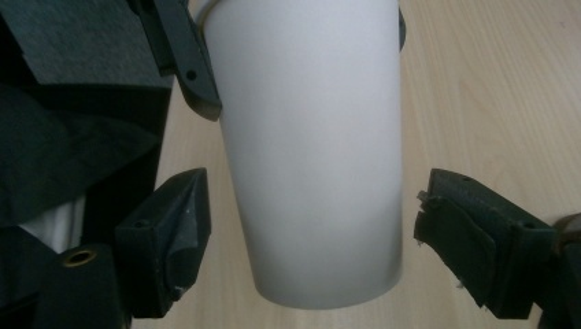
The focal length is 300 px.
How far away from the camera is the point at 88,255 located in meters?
0.06

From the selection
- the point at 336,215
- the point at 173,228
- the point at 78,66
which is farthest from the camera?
the point at 78,66

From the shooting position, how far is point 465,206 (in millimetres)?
80

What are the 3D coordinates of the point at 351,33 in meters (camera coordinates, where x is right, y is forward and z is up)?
(0.019, 0.091, 0.040)

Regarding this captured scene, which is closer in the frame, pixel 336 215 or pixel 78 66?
pixel 336 215

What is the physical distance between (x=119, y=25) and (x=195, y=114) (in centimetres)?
98.2

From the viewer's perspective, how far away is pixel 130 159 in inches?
11.46

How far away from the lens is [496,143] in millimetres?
246

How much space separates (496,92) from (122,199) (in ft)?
1.17

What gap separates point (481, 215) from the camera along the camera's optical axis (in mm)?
74

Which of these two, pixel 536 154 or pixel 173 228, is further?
pixel 536 154

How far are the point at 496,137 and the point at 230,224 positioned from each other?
0.745 ft

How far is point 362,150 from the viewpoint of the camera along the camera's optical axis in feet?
0.32

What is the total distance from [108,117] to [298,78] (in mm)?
350

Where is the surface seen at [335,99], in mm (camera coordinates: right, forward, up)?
(14, 93, 20)

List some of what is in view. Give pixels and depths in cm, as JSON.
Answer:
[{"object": "cup wall", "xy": [311, 150], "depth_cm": 9.6}]

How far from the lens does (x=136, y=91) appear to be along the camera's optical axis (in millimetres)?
393

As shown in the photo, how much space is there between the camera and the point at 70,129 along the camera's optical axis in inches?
11.53
